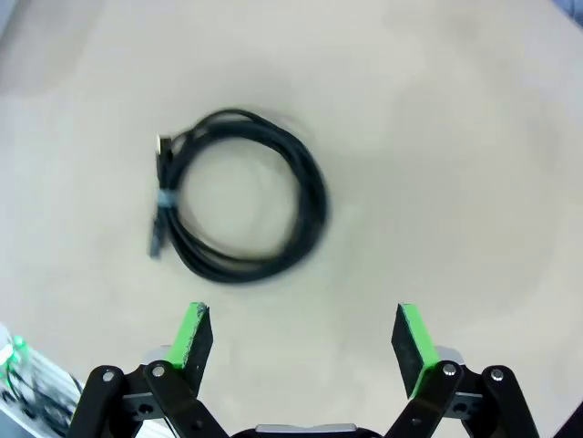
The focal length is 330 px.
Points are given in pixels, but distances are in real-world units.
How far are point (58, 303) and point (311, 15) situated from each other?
372 millimetres

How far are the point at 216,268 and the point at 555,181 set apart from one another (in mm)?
315

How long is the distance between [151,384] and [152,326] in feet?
0.743

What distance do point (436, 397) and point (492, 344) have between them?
26.2 cm

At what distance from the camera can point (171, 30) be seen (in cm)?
22.4

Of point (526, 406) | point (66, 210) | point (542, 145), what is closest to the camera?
point (526, 406)

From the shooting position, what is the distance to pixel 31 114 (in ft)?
0.798

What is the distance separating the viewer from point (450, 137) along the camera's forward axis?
0.233 m

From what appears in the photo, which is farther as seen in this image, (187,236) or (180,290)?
(180,290)

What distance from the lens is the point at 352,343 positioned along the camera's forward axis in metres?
0.277

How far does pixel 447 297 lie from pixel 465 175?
0.106 m

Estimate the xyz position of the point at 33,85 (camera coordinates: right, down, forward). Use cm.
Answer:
(-26.3, -14.2, 23.6)

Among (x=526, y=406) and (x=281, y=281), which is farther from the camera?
(x=281, y=281)

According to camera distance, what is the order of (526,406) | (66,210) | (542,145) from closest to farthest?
1. (526,406)
2. (542,145)
3. (66,210)

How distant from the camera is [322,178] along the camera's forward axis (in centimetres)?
24.6

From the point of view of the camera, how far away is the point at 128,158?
250 mm

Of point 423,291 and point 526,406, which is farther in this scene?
point 423,291

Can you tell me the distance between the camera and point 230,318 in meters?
0.277

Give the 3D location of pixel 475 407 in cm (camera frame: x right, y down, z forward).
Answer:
(6.0, 5.9, 8.4)

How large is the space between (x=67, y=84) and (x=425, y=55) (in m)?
0.315

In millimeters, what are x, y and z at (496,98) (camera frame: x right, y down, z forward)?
(170, -106, 223)

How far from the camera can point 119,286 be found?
0.277 metres

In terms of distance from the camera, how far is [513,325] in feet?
0.876
